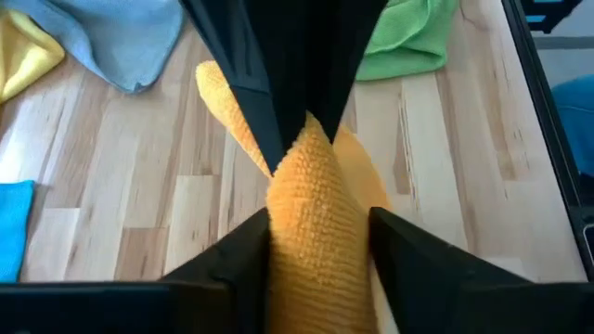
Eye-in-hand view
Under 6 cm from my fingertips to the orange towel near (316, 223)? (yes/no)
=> yes
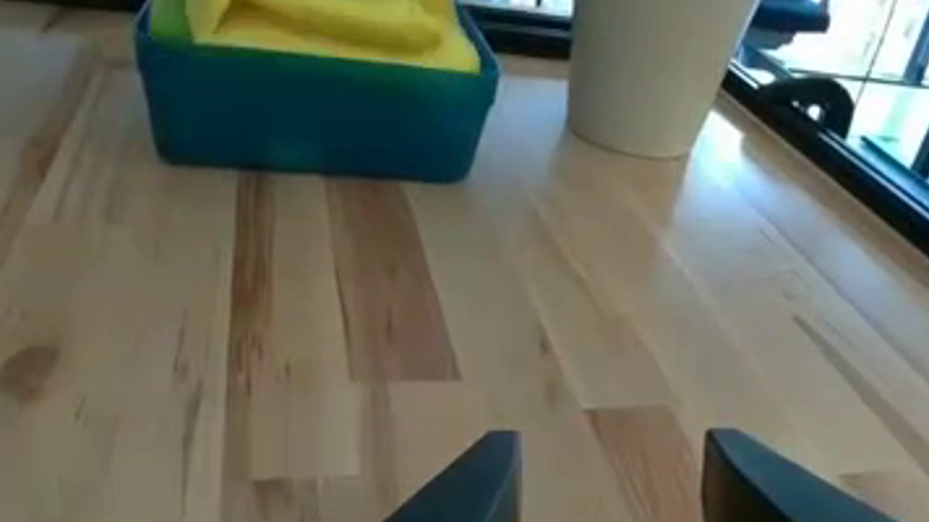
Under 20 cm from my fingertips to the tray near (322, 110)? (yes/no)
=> no
